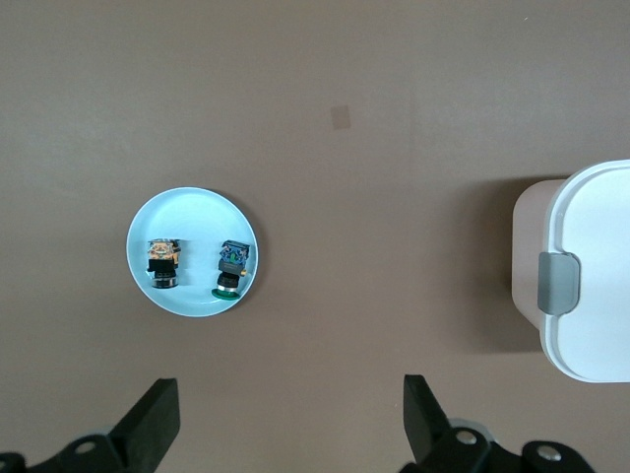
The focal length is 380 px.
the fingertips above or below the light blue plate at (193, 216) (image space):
below
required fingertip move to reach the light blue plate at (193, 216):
166 mm to the left / 64 mm up / 380 mm forward
